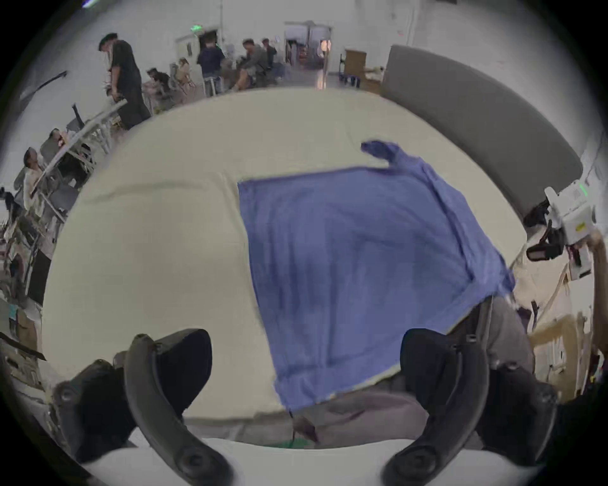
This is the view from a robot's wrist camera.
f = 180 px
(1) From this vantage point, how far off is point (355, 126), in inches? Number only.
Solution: 22.7
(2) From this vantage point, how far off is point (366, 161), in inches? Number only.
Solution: 17.3
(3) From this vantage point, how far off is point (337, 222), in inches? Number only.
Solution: 12.5
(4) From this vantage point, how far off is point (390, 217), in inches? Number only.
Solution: 13.2
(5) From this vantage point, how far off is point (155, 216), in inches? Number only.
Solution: 11.9
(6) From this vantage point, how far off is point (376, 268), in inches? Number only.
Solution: 10.7
